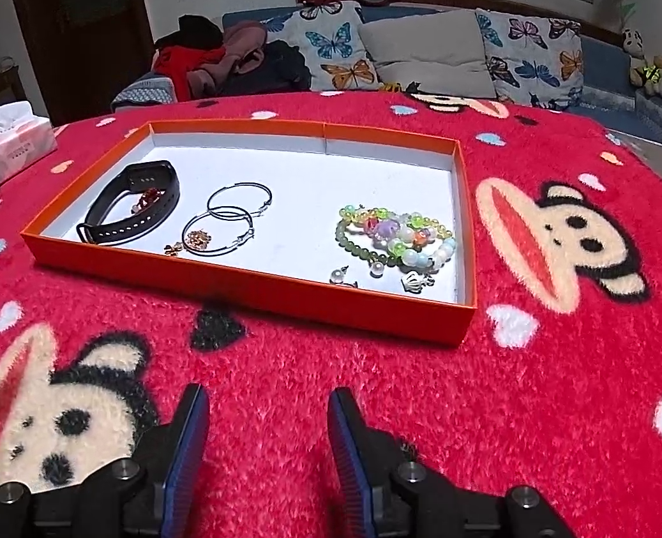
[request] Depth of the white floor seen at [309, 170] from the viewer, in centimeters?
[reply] 32.1
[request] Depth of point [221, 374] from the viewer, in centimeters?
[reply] 17.7
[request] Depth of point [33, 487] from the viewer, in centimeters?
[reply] 12.1
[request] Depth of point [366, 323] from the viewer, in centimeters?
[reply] 19.5
